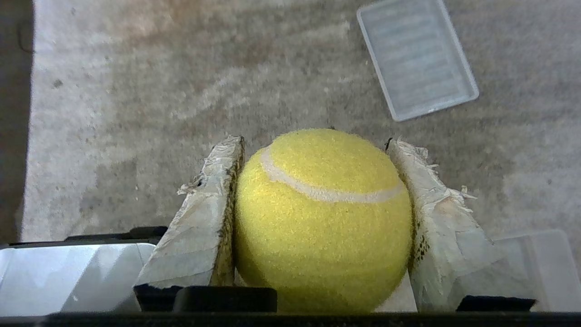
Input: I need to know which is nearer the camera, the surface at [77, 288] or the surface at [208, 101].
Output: the surface at [77, 288]
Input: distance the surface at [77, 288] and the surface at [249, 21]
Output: roughly 24.2 inches
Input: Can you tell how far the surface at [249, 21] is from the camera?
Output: roughly 27.0 inches
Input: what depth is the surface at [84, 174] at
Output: roughly 26.9 inches
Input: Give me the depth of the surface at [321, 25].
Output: roughly 26.2 inches
